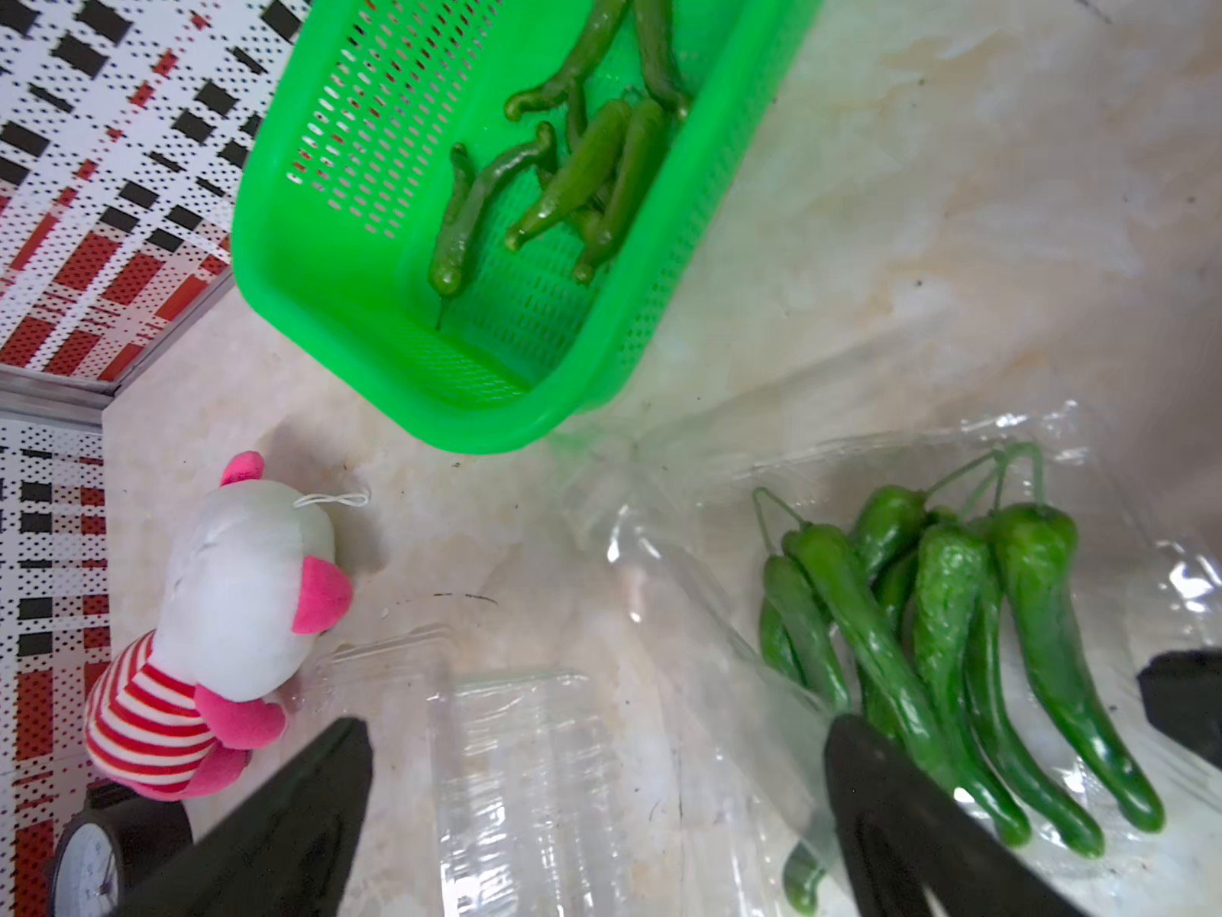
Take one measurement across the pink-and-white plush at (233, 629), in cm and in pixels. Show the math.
Real span: about 19.2 cm
Edges: (139, 793), (306, 503)
Span in the image = sqrt((306 - 139)^2 + (793 - 503)^2) = 335 px
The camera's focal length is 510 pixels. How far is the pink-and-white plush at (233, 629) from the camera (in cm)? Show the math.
Distance from the camera = focal length * real span / span in the image = 510 * 19.2 / 335 = 29.2 cm
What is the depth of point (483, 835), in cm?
27.2
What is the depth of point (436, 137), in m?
0.34
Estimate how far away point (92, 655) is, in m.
0.49
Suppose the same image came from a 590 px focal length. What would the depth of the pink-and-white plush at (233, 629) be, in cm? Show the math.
Distance from the camera = focal length * real span / span in the image = 590 * 19.2 / 335 = 33.8 cm
